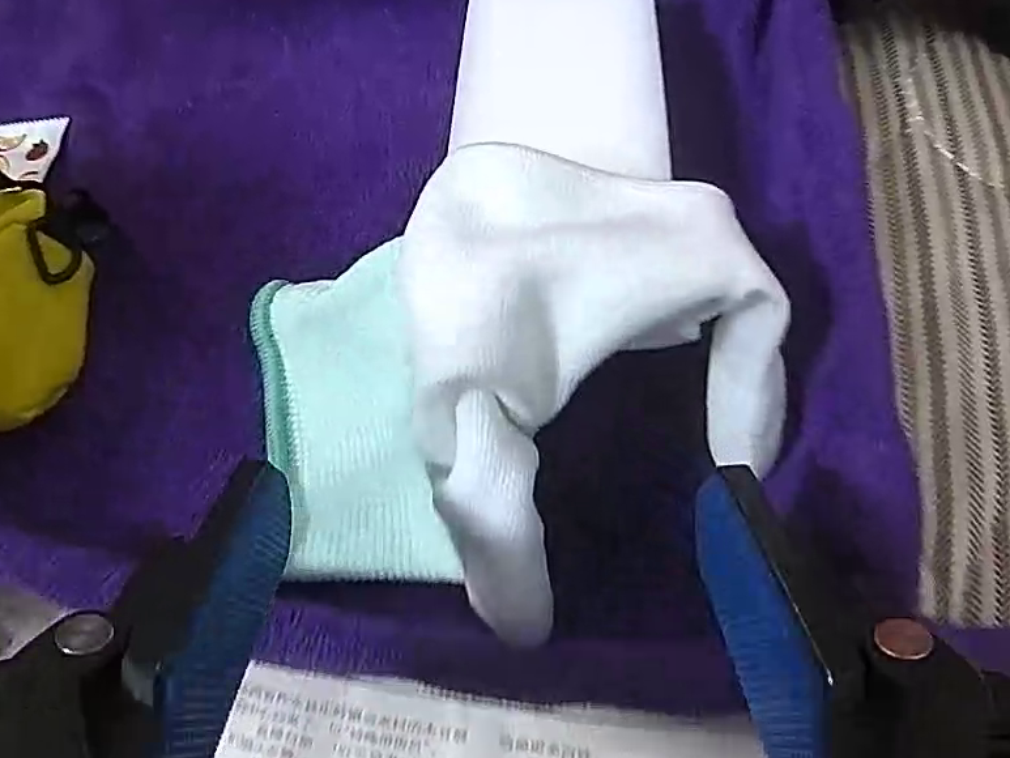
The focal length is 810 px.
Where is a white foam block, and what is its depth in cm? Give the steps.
Location: (559, 69)
Opposite edges: (463, 47), (661, 75)
Size in pixels = √((661 − 463)² + (75 − 47)²) = 200 px
Actual size ≈ 5.0 cm
Distance from the camera = focal length × actual size / size in pixels = 810 × 5.0 / 200 = 20.2 cm
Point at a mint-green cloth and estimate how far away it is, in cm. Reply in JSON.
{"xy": [335, 365], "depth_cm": 17.1}
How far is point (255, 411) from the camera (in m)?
0.184
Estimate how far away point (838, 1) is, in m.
0.221
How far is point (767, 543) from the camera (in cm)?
9.1
